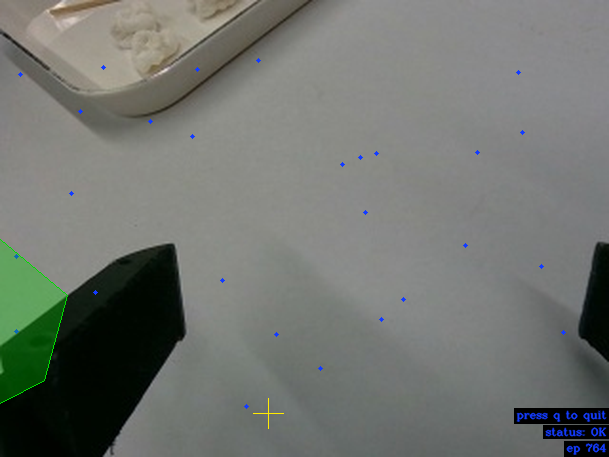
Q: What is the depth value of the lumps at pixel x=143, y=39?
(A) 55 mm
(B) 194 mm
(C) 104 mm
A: B
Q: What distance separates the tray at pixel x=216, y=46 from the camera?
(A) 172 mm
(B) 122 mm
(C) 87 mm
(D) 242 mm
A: A
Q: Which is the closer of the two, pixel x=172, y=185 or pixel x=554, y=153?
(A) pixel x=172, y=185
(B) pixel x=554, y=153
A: B
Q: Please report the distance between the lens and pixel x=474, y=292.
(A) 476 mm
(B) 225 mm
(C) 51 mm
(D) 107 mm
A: D
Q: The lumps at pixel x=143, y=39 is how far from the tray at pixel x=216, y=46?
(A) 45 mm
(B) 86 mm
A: A
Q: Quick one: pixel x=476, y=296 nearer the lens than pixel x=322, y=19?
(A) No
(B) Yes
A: B
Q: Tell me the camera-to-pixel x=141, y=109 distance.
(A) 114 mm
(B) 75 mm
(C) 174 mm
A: C
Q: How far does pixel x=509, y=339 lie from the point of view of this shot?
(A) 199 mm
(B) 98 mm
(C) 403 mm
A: B
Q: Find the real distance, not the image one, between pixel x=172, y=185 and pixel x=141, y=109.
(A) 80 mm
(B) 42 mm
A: B
